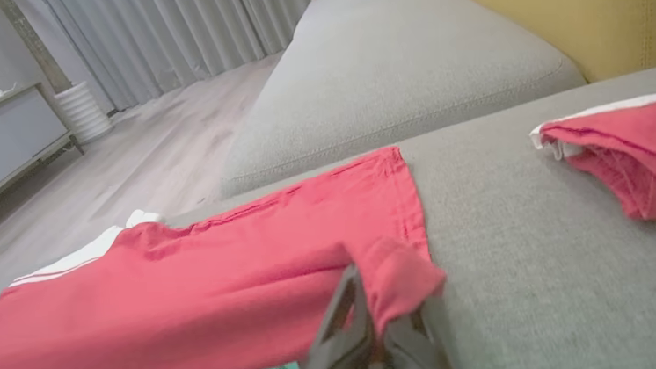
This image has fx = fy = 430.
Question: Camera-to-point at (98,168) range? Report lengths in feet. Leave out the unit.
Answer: 8.4

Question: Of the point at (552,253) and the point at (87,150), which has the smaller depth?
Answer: point at (552,253)

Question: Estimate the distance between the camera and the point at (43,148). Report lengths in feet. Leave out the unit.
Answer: 9.0

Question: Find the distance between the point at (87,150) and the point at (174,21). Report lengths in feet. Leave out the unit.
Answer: 4.3

